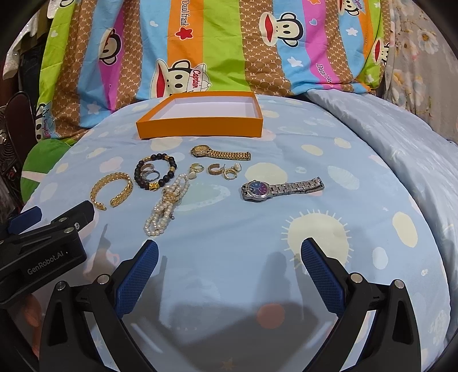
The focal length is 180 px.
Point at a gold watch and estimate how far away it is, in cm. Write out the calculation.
Pixel: (202, 150)
Endpoints: (191, 150), (250, 155)
Span in the image = √((250 − 191)² + (155 − 150)²) = 59 px
Physical span ≈ 7.9 cm
Depth = focal length × physical span ÷ span in the image = 180 × 7.9 ÷ 59 = 24.1 cm
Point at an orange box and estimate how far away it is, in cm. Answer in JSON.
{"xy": [240, 106], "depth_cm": 38.2}
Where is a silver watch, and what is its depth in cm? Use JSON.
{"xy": [255, 190], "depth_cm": 17.3}
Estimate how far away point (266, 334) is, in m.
0.087
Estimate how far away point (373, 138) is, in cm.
26.2
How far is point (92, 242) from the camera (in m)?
0.132
